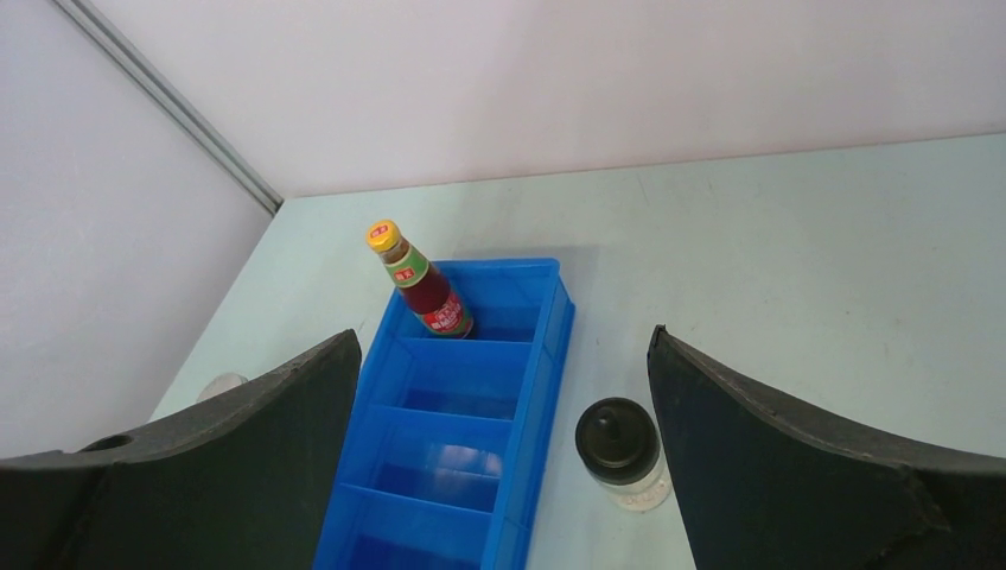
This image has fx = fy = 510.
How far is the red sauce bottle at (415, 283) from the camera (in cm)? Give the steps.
True span ≈ 4.4 cm
Edges: (402, 293), (436, 268)
Span in the image = √((436 - 402)² + (293 - 268)²) = 42 px
Depth = focal length × true span / span in the image = 510 × 4.4 / 42 = 53.4 cm
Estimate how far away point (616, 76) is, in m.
0.60
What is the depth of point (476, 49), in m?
0.62
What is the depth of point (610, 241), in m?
0.64
